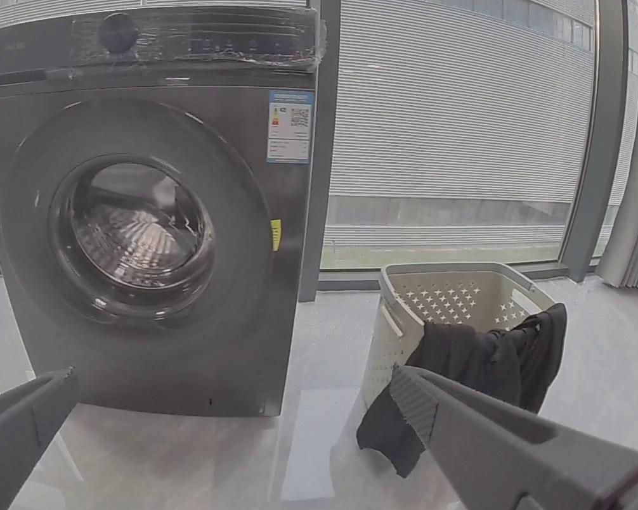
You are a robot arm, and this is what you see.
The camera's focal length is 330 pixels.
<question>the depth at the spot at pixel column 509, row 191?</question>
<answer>145.5 cm</answer>
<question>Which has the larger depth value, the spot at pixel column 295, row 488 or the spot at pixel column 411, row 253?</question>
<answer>The spot at pixel column 411, row 253</answer>
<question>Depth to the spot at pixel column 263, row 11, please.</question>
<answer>38.8 cm</answer>
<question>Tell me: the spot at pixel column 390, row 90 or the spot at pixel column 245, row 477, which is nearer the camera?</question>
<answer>The spot at pixel column 245, row 477</answer>
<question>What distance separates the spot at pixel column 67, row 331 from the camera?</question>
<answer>53.3 cm</answer>
